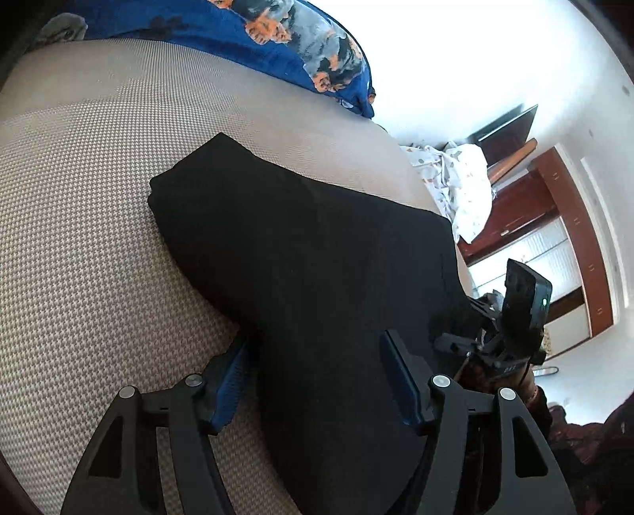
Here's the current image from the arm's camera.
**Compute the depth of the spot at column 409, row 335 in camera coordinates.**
18.5 centimetres.

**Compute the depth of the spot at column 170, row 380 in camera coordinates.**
8.6 centimetres.

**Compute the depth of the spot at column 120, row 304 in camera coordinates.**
8.2 centimetres.

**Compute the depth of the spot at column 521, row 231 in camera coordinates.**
317.8 centimetres.

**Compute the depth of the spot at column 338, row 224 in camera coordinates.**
16.6 centimetres.

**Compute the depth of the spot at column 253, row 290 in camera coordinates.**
10.7 centimetres.

